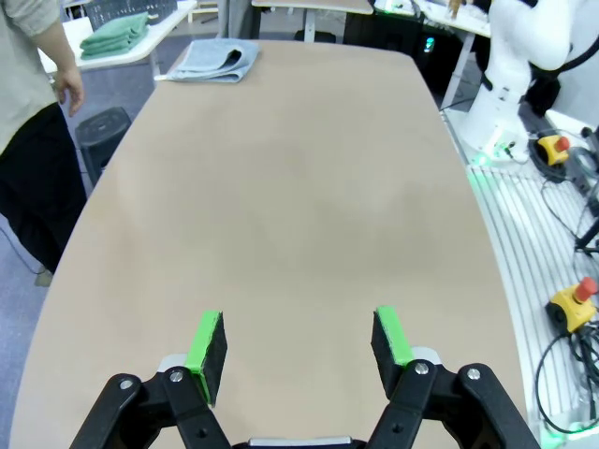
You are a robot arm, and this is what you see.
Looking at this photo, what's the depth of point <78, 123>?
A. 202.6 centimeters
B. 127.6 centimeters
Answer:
A
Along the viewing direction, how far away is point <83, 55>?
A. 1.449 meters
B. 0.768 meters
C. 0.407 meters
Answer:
B
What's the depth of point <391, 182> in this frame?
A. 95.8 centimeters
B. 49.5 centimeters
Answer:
B
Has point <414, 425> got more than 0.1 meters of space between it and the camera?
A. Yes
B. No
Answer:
B
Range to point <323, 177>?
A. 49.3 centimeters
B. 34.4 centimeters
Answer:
A
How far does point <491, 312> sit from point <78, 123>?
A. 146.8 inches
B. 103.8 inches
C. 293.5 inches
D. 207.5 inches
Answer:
B
